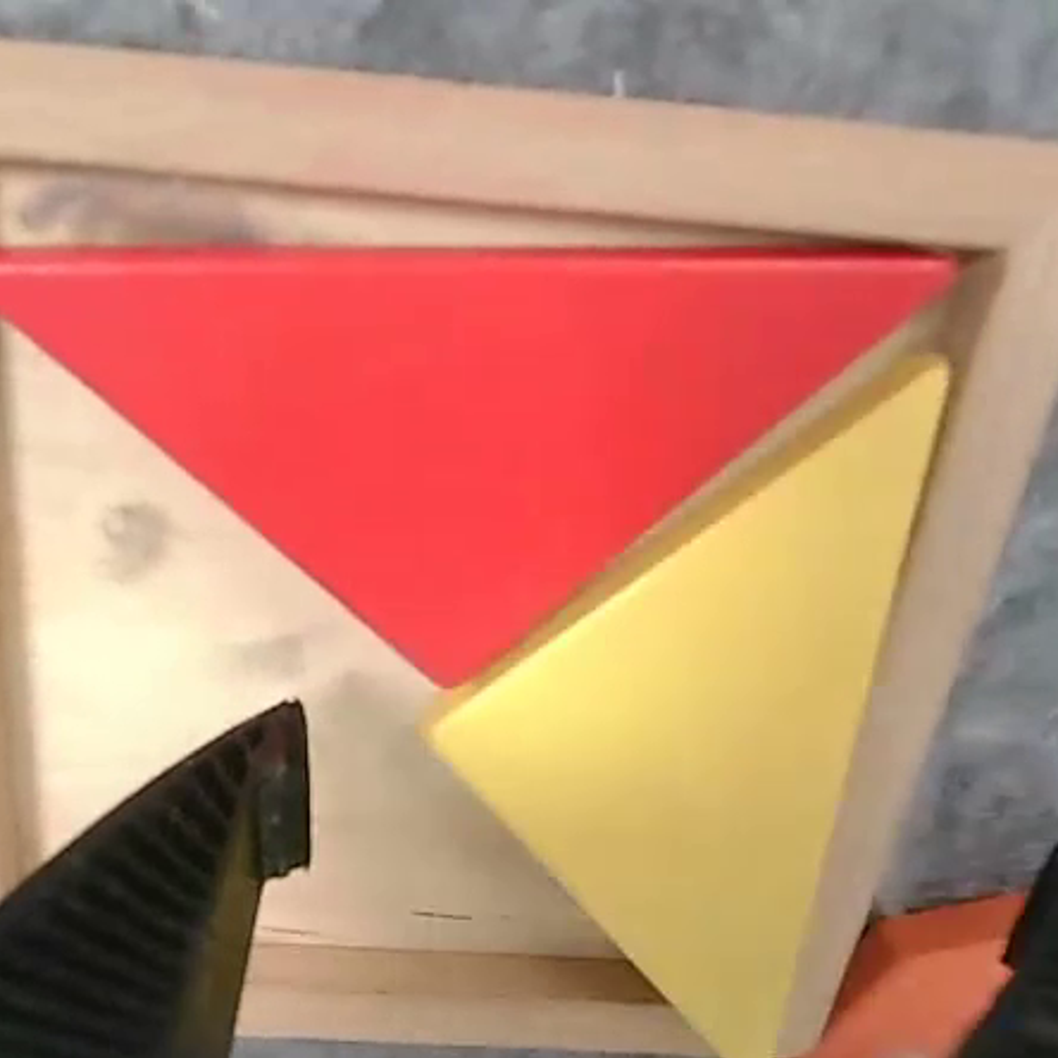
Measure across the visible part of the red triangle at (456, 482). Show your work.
Physical size ≈ 5.1 cm
Edges: (456, 249), (457, 683)
Size in the image = √((457 - 456)² + (683 - 249)²) = 434 px
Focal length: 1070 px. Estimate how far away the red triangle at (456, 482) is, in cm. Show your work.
Distance = focal length × physical size / size in the image = 1070 × 5.1 / 434 = 12.6 cm
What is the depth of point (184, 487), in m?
0.124
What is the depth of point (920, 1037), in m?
0.161
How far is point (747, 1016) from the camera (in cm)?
15.1
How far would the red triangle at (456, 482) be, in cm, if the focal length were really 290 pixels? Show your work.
Distance = focal length × physical size / size in the image = 290 × 5.1 / 434 = 3.4 cm
